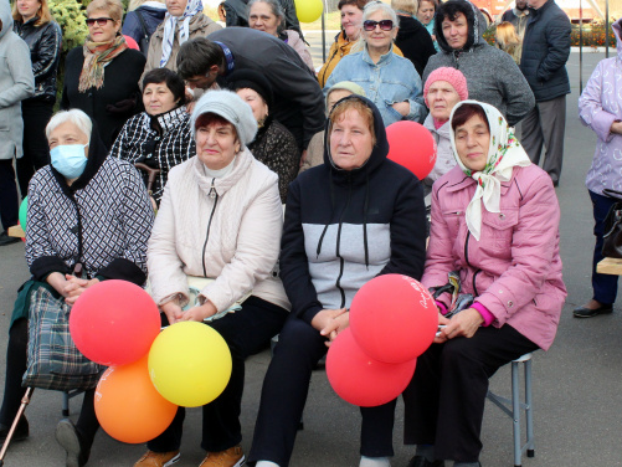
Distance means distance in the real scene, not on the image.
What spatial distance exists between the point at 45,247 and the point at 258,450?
1557mm

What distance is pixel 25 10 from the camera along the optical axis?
24.6 feet

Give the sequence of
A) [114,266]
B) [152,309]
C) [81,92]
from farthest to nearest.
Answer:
[81,92] → [114,266] → [152,309]

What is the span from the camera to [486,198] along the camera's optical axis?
3702 millimetres

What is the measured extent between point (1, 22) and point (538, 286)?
17.2 feet

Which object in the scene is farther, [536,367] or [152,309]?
[536,367]

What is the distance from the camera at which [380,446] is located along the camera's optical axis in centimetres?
352

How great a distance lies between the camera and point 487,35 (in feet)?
54.2

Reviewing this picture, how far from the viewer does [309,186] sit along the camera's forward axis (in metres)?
3.85

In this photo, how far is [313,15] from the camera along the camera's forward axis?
10402 millimetres

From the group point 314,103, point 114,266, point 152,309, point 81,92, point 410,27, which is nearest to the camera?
point 152,309

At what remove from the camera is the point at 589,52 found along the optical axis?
1095 inches

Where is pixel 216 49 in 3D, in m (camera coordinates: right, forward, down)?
(-0.52, 4.86, -1.02)

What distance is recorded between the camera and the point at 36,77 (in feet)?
25.0

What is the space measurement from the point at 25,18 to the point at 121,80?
196 cm

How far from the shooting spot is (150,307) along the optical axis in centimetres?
345

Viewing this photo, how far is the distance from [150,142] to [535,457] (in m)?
2.84

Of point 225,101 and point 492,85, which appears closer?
point 225,101

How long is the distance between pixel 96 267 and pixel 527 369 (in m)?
2.06

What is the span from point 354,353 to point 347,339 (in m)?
0.08

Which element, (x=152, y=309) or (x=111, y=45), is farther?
(x=111, y=45)

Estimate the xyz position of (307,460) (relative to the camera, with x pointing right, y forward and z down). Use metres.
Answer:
(-0.02, 3.83, 0.98)

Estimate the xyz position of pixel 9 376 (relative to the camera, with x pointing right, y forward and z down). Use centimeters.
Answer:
(-135, 395, 64)
